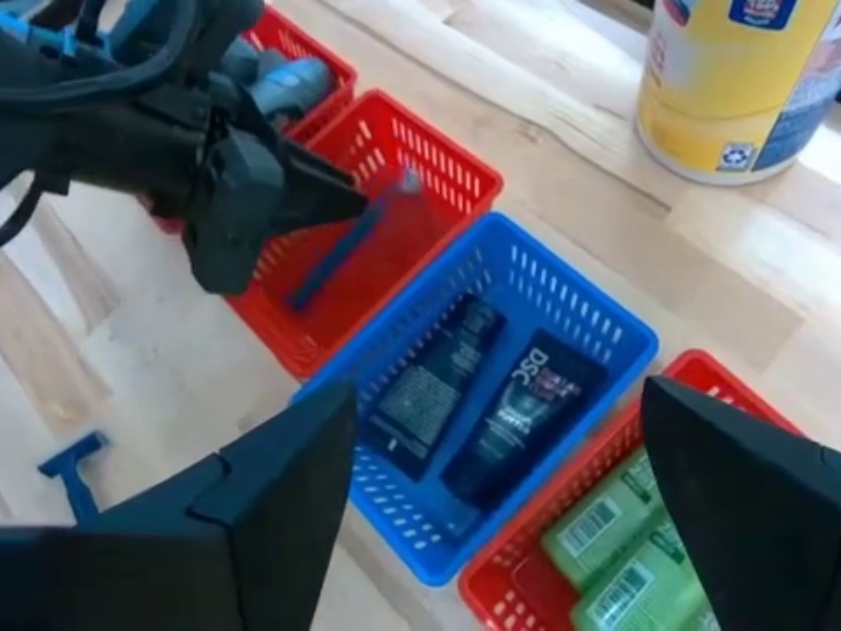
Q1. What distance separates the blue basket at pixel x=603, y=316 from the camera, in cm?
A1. 28.3 cm or so.

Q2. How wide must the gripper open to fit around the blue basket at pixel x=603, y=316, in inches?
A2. It's about 6.0 in across.

